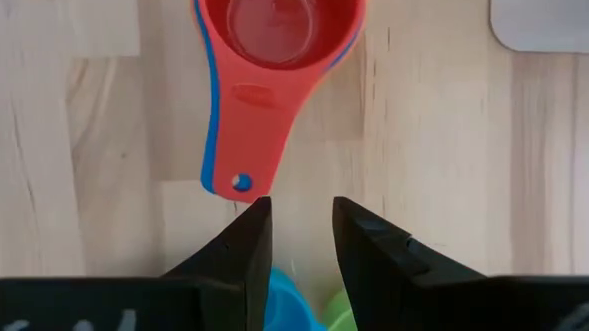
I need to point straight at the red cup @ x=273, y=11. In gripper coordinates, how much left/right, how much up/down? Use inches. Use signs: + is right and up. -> [-0.5, 2.6]
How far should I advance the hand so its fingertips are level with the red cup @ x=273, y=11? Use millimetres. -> 107
